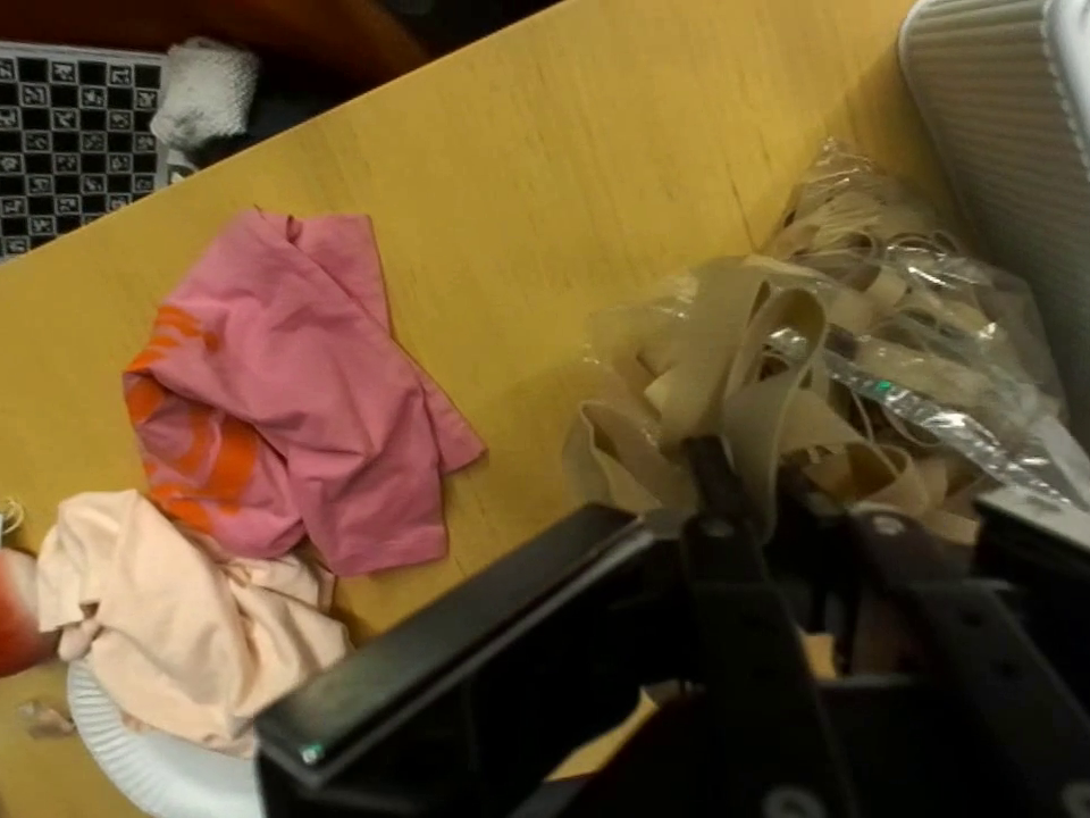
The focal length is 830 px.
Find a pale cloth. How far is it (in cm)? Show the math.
Pixel: (202, 634)
Opposite edges: (144, 723), (211, 558)
Span in the image = √((211 − 144)² + (723 − 558)²) = 178 px
Physical span ≈ 11.0 cm
Distance from the camera = focal length × physical span ÷ span in the image = 830 × 11.0 ÷ 178 = 51.3 cm
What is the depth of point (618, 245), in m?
0.45
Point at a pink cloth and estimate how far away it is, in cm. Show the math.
Pixel: (303, 433)
Opposite edges: (206, 251), (367, 571)
Span in the image = √((367 − 206)² + (571 − 251)²) = 358 px
Physical span ≈ 20.7 cm
Distance from the camera = focal length × physical span ÷ span in the image = 830 × 20.7 ÷ 358 = 48.0 cm
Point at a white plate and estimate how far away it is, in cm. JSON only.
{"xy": [182, 782], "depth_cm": 62.0}
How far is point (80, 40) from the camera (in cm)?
62.7
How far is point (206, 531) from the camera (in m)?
0.49
